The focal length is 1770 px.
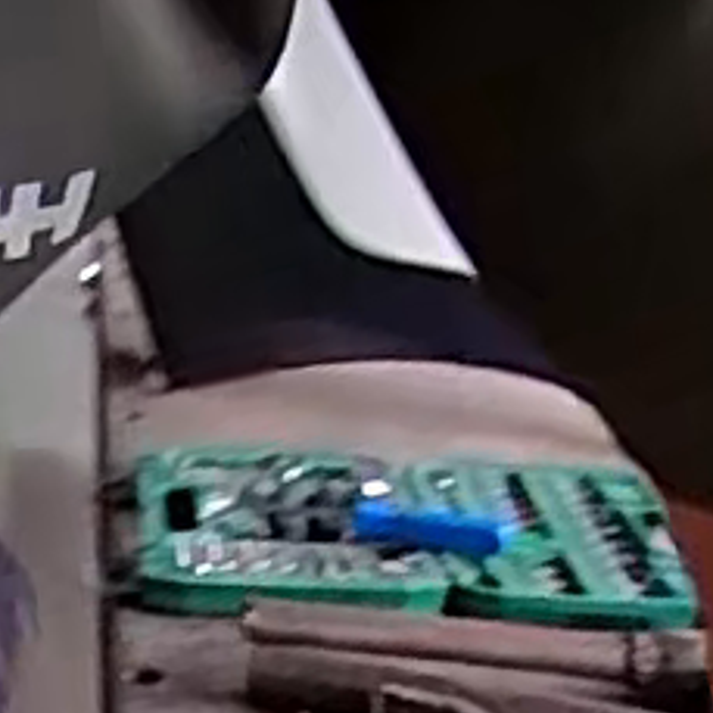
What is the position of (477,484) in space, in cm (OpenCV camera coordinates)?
(9.3, 9.8, 135.4)

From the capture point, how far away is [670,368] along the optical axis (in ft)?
0.912

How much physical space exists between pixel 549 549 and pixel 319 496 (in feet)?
0.570

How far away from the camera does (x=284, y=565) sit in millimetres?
1174

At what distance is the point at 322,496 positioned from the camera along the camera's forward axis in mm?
1284

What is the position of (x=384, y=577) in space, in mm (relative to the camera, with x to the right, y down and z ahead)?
(18, 146, 1162)

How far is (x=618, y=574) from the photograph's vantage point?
121.3cm

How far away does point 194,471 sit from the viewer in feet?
4.351

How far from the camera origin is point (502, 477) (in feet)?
4.475

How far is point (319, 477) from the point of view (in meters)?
1.314

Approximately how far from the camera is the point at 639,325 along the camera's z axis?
0.280 m

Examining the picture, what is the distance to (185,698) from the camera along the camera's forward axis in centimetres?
99.2

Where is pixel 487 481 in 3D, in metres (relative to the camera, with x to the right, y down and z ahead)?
(0.101, 0.096, 1.360)
